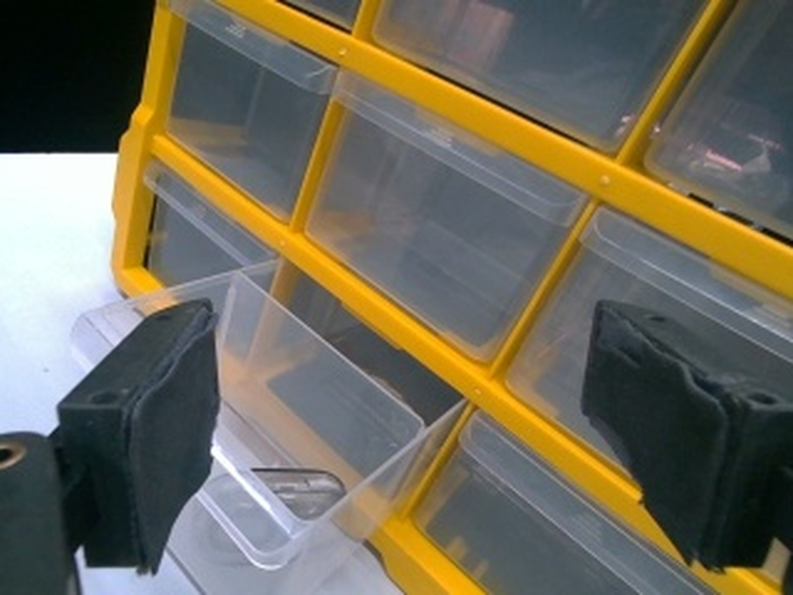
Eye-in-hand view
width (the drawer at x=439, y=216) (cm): 7.8
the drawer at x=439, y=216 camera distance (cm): 22.4
